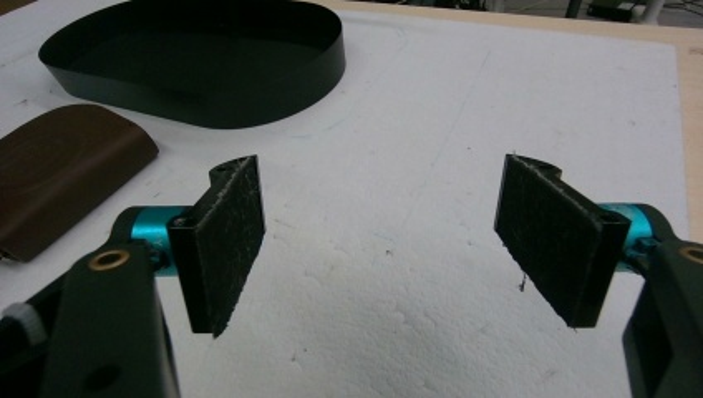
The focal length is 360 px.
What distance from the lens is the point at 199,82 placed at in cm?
31.0

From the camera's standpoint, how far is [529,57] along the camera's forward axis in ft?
0.908

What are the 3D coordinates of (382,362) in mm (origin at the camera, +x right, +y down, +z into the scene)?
(12, 64, 140)

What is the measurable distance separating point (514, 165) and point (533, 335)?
0.076 metres

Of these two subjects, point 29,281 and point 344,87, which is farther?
point 344,87

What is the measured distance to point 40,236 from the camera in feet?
0.635

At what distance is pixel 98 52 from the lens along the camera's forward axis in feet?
1.233

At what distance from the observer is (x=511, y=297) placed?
151 mm

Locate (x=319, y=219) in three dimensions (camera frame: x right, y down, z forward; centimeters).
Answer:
(-1.7, 1.1, 19.2)

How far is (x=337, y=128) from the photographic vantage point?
24.4cm

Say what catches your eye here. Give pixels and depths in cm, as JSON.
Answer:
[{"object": "pouch", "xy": [58, 171], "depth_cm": 20.4}, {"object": "dark oval tray", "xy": [199, 62], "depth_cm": 33.7}]

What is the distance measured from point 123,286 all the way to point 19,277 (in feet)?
0.620

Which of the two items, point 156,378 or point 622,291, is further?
point 622,291

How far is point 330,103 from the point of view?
10.49 inches

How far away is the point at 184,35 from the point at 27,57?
7.22 inches

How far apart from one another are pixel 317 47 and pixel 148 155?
0.175m

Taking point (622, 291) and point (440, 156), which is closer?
point (622, 291)

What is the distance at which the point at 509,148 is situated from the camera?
21.1cm
